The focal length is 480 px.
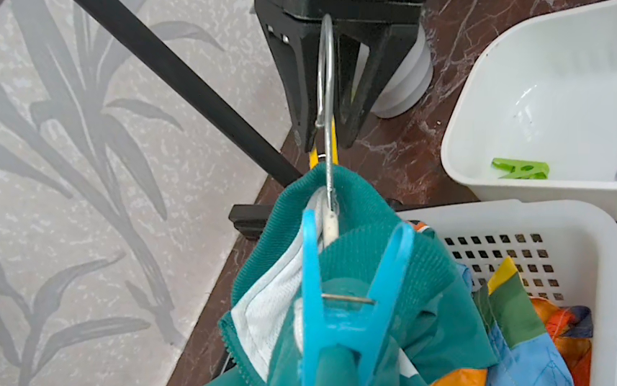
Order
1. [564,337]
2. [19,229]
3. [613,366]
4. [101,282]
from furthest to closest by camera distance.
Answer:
[101,282], [19,229], [564,337], [613,366]

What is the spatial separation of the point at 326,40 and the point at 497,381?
0.190 metres

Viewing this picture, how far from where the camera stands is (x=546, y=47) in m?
0.449

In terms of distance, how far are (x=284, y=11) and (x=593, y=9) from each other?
288mm

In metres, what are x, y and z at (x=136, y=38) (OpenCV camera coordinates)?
(-0.127, -0.105, 0.404)

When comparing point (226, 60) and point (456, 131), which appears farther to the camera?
point (226, 60)

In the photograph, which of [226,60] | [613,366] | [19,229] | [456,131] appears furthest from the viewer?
[226,60]

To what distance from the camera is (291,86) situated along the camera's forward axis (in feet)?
0.977

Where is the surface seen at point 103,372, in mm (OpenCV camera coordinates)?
(-261, 219, 624)

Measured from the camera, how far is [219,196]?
0.735 metres

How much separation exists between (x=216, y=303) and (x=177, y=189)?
6.19 inches

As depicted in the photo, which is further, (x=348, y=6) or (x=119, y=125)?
(x=119, y=125)

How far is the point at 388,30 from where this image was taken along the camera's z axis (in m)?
0.262

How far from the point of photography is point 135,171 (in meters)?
0.663

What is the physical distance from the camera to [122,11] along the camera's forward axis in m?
0.395

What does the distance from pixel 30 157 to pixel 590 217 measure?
0.574m

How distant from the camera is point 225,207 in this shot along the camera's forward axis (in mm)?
740

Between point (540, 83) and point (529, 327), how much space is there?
0.289 m

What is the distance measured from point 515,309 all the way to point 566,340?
61 mm

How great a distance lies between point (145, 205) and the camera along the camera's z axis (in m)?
0.670

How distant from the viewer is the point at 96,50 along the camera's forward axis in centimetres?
64.0

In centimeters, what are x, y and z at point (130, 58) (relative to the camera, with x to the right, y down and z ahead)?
(-21.7, -15.0, 66.4)

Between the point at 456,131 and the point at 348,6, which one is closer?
the point at 348,6
